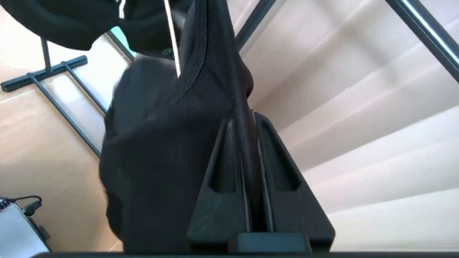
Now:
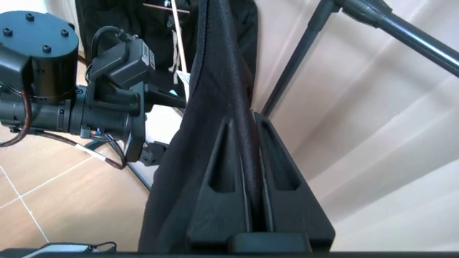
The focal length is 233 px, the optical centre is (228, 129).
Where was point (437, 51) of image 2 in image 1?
[415, 12]
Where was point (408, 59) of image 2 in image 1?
[372, 30]
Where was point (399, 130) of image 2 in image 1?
[348, 102]
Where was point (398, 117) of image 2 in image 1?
[350, 89]
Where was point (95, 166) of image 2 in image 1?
[18, 109]
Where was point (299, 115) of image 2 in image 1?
[257, 76]
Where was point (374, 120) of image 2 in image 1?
[329, 89]
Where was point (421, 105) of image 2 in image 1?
[373, 79]
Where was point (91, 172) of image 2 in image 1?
[11, 116]
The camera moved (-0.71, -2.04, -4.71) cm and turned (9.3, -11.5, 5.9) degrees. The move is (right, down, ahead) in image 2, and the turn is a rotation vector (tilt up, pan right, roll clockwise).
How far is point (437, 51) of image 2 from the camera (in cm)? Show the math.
Match in image 1: (415, 12)
Lens distortion: small
Without the rotation = (415, 12) rotated by (-9.3, 11.5, -5.9) degrees = (473, 16)
Disparity in x = 473 - 437 = 36 px
Pixels from centre = 473 - 228 = 245 px
Depth = (focal length * move right - pixels from centre * move ahead) / disparity = (233 * (-0.71) - 245 * (-4.71)) / 36 = (-165.43 - (-1153.95)) / 36 = 988.52 / 36 = 27.5 cm
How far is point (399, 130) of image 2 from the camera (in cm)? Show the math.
Match in image 1: (348, 102)
Lens distortion: small
Without the rotation = (348, 102) rotated by (-9.3, 11.5, -5.9) degrees = (411, 123)
Disparity in x = 411 - 399 = 12 px
Pixels from centre = 411 - 228 = 183 px
Depth = (focal length * move right - pixels from centre * move ahead) / disparity = (233 * (-0.71) - 183 * (-4.71)) / 12 = (-165.43 - (-861.93)) / 12 = 696.5 / 12 = 58.0 cm
